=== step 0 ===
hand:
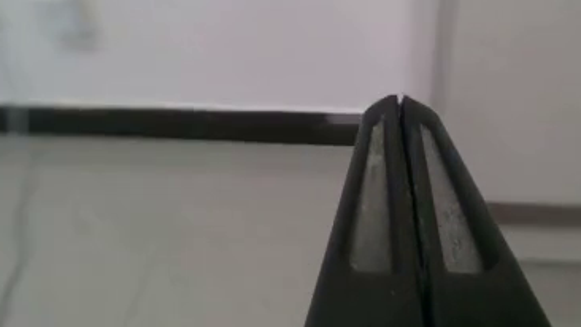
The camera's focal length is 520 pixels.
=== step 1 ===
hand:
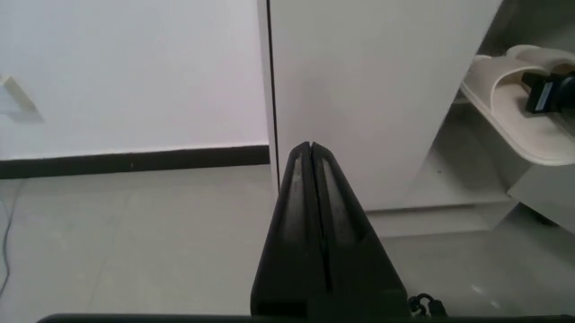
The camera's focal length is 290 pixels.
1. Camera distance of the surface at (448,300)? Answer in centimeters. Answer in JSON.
{"result_cm": 52.3}
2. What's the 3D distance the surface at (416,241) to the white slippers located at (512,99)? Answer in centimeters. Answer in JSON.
{"result_cm": 34.8}
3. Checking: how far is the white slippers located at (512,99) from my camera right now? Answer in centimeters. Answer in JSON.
{"result_cm": 33.0}
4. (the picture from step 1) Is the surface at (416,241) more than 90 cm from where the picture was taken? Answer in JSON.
{"result": false}
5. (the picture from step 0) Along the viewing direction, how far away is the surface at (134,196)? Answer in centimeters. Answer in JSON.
{"result_cm": 78.5}
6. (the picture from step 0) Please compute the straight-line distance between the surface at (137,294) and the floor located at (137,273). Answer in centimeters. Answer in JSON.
{"result_cm": 3.1}
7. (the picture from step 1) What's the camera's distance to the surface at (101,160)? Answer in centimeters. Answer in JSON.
{"result_cm": 64.9}
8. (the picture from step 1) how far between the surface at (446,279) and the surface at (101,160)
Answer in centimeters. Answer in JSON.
{"result_cm": 75.6}
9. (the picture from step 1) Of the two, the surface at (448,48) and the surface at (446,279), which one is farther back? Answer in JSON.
{"result": "surface at (446,279)"}
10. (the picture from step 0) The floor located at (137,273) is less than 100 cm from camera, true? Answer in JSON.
{"result": true}
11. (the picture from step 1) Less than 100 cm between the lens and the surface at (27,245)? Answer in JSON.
{"result": true}
